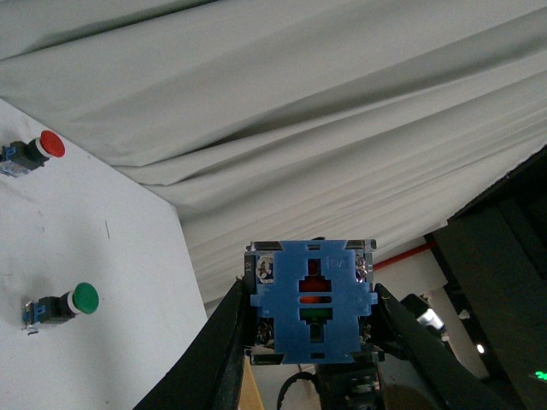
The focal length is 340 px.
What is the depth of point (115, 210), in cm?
67.1
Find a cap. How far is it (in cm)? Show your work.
Location: (84, 296)
Edges: (79, 310), (91, 286)
Size in pixels = √((91 − 79)² + (310 − 286)²) = 27 px
True size ≈ 3.0 cm
Distance from the camera = focal length × true size ÷ size in pixels = 340 × 3.0 ÷ 27 = 37.8 cm
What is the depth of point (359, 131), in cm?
82.9
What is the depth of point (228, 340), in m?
0.07
